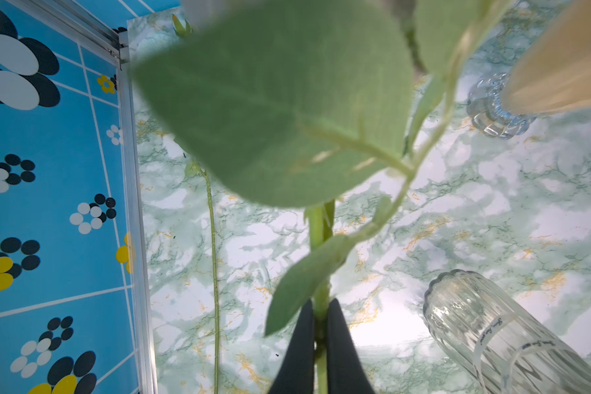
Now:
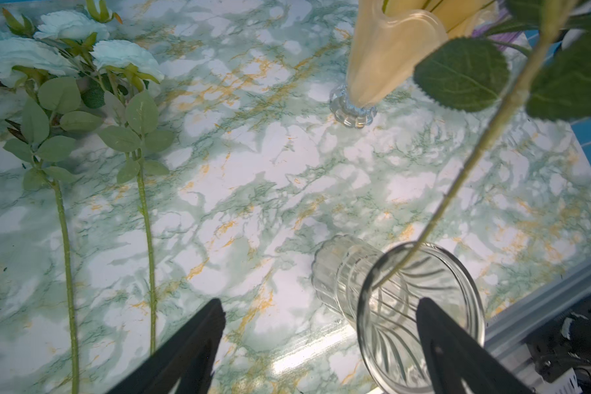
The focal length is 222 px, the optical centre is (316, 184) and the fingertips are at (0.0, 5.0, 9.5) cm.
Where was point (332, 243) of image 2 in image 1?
[456, 279]
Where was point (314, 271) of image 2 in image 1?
[429, 303]
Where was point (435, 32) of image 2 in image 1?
out of view
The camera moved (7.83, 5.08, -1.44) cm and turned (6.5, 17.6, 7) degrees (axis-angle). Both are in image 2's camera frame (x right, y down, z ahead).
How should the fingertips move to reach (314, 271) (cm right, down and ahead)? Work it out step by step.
Same point in image 1: (429, 303)
Lens distortion: small
With the camera's turn undone = (429, 303) rotated by (-6.5, -17.6, -7) degrees = (371, 312)
Disparity in x = 371 - 314 = 57 px
Pixels from centre = 371 - 316 = 55 px
Depth = (focal length * move right - pixels from centre * move ahead) / disparity = (222 * 7.83 - 55 * (-1.44)) / 57 = (1738.26 - (-79.2)) / 57 = 1817.46 / 57 = 31.9 cm
Right of the camera ≈ -0.2 cm
Down from the camera ≈ 11.7 cm
Offset = (right, down, depth) - fingertips = (-0.2, 11.7, 31.9) - (0.0, 5.0, 9.5) = (-0.2, 6.7, 22.4) cm
Would the fingertips close on that exact spot? no
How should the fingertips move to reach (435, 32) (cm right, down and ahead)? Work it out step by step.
Same point in image 1: out of view, so can't triangulate
Depth ≈ 19.7 cm
Right of the camera ≈ 10.6 cm
Down from the camera ≈ -12.7 cm
Offset = (right, down, depth) - fingertips = (10.6, -12.7, 19.7) - (0.0, 5.0, 9.5) = (10.6, -17.7, 10.2) cm
Would the fingertips close on that exact spot? no
